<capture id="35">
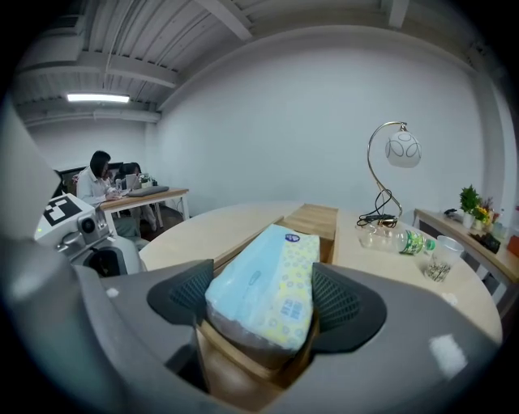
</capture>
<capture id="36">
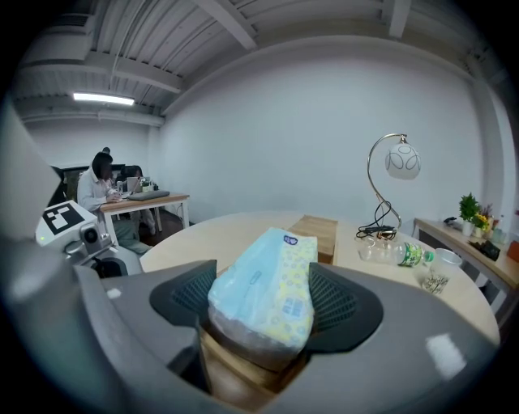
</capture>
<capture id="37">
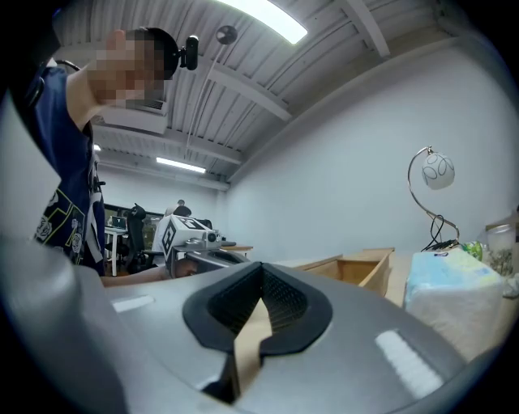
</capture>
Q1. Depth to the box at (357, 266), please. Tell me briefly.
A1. 21.3 cm.

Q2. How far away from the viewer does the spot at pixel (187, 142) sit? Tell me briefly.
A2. About 218.7 cm from the camera.

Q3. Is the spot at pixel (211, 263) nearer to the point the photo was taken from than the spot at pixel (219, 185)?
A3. Yes

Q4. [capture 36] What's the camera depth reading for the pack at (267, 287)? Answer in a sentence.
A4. The camera is 7.4 cm from the pack at (267, 287).

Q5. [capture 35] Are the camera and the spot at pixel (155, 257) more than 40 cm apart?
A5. No

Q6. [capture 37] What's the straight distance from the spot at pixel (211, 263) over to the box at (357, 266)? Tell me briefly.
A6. Close to 29.8 cm.

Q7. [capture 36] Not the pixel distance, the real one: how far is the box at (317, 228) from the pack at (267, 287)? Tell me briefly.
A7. Close to 25.8 cm.

